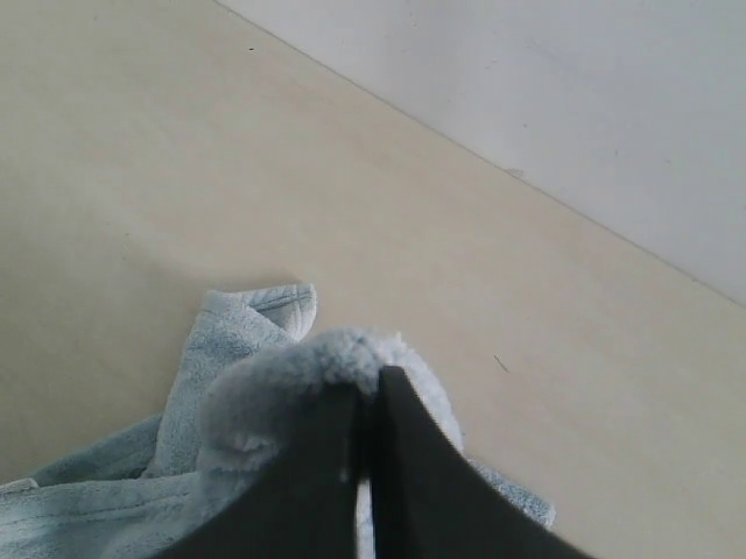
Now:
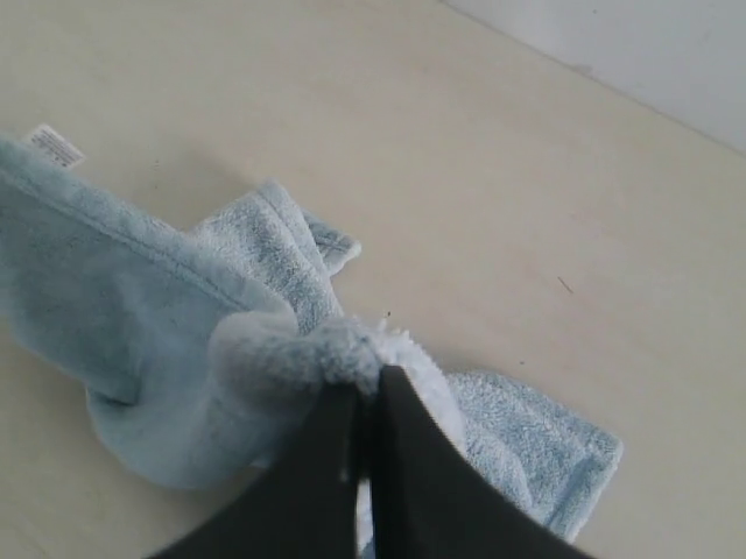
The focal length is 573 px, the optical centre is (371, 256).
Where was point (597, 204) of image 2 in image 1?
[528, 290]
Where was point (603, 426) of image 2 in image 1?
[535, 492]
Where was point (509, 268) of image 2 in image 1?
[452, 345]
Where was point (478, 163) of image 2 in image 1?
[425, 249]
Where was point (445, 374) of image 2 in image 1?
hidden
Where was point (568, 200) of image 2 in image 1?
[503, 286]
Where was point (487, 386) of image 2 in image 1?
hidden
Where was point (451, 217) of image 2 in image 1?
[400, 297]
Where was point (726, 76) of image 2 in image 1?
[634, 185]
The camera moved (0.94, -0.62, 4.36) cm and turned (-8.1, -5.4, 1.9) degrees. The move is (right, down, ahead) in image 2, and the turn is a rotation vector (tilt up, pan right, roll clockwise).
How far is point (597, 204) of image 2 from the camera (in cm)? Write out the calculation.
Match in image 1: (528, 290)
Lens distortion: small
With the camera's turn undone = (528, 290) rotated by (8.1, 5.4, -1.9) degrees = (588, 202)
Shift in x = 588 - 597 = -9 px, too small to triangulate
Depth ≈ 52.2 cm
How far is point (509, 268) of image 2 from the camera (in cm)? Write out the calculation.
Match in image 1: (452, 345)
Lens distortion: small
With the camera's turn undone = (452, 345) rotated by (8.1, 5.4, -1.9) degrees = (508, 260)
Shift in y = 260 - 268 = -8 px, too small to triangulate
Depth ≈ 48.1 cm
